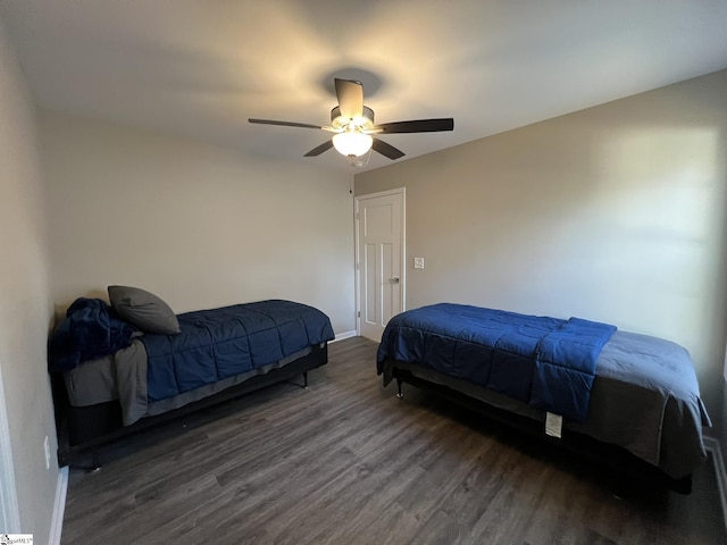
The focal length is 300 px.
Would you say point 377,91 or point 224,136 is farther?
point 224,136

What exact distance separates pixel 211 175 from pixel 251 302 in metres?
1.46

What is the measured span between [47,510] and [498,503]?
2225 millimetres

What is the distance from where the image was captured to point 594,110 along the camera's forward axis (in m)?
2.35

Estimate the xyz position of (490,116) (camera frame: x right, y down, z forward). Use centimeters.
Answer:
(107, -132, 252)

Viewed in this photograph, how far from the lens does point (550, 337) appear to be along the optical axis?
77.5 inches

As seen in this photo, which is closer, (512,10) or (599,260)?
(512,10)

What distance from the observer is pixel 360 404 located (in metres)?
2.63

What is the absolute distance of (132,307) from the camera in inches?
82.9

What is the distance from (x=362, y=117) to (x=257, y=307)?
219 cm

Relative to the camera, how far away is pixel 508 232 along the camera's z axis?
9.59 ft

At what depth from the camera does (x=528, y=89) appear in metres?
2.08

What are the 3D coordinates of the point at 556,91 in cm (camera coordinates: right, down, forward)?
(138, -129, 212)

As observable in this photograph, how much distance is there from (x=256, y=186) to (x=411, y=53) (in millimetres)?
2381

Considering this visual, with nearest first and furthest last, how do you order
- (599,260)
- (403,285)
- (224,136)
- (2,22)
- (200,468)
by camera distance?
(2,22)
(200,468)
(599,260)
(224,136)
(403,285)

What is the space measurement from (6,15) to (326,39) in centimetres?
146

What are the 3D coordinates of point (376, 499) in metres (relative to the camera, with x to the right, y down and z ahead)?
(0.07, 1.27, 1.66)

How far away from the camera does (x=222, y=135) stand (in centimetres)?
288

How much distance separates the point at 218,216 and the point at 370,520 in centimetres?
301

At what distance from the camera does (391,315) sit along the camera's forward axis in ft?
13.5

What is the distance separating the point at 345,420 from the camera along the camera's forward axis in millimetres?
2400

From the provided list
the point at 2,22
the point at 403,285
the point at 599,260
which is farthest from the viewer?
the point at 403,285

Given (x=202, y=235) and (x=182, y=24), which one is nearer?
(x=182, y=24)
